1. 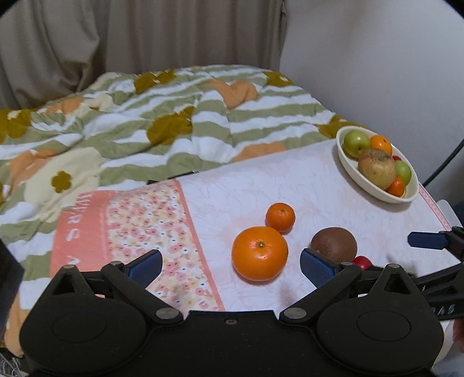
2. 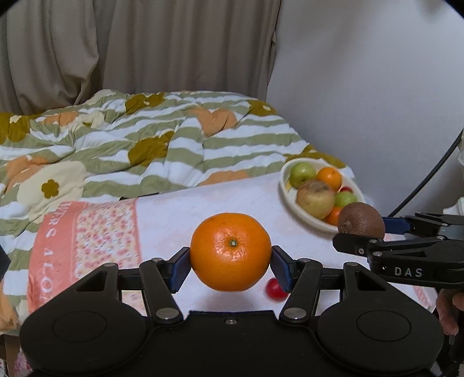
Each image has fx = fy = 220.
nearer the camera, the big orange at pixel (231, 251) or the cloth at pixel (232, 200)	big orange
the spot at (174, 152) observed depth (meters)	0.67
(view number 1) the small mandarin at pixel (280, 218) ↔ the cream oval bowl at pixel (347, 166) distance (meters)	0.17
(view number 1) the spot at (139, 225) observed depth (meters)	0.25
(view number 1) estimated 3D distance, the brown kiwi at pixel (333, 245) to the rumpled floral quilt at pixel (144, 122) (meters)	0.68
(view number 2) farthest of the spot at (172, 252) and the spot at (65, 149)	spot at (65, 149)
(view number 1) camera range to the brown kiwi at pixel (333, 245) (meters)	0.22
